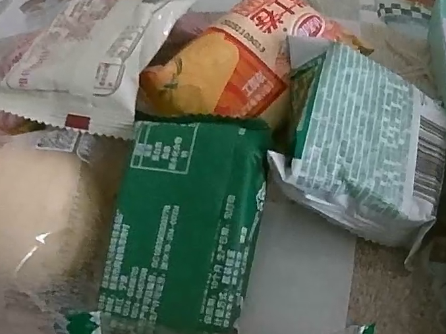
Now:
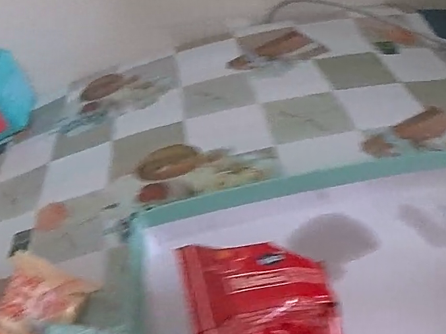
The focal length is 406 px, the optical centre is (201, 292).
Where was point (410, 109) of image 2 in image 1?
out of view
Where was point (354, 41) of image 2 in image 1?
out of view
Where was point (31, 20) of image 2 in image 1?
out of view
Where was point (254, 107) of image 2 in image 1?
out of view
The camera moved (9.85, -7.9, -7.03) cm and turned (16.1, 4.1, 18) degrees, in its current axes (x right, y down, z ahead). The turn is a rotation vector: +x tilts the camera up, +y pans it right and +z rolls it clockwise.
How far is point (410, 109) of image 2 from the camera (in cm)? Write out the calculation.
Same point in image 1: out of view, so can't triangulate
Estimated depth ≈ 27.6 cm
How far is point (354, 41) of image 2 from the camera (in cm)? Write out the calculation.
Same point in image 1: out of view, so can't triangulate
Estimated depth ≈ 33.8 cm
